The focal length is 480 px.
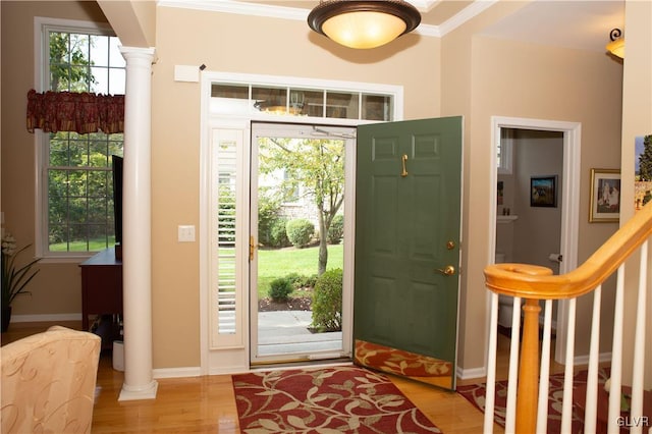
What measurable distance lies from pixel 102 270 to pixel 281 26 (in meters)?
2.48

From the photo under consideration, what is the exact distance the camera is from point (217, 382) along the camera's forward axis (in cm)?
380

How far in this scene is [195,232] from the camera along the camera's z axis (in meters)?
3.84

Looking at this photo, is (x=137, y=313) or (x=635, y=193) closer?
(x=635, y=193)

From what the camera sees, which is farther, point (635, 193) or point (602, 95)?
point (602, 95)

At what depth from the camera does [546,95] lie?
13.4 feet

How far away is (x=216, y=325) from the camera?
155 inches

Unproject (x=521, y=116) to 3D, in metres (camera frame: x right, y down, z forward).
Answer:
(1.62, -0.84, 4.01)

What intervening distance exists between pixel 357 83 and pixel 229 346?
97.1 inches

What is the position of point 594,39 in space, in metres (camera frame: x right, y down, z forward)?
(2.18, -1.44, 3.91)

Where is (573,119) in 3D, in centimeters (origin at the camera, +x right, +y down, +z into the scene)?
(214, -84, 417)

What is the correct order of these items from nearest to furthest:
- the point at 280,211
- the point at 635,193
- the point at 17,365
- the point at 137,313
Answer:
the point at 17,365, the point at 635,193, the point at 137,313, the point at 280,211

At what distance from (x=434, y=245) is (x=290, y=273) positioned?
81.9 inches

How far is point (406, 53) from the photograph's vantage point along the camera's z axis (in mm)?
4234

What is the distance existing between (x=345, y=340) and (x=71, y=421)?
9.17 ft

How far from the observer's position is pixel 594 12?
3396 mm

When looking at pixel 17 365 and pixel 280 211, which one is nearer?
pixel 17 365

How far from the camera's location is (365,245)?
4.17 meters

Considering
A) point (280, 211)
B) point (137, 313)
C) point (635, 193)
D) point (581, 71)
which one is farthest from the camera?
point (280, 211)

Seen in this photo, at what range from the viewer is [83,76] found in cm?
542

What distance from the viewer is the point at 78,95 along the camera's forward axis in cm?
511

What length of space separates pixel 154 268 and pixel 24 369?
87.2 inches

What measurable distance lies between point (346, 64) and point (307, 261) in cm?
220
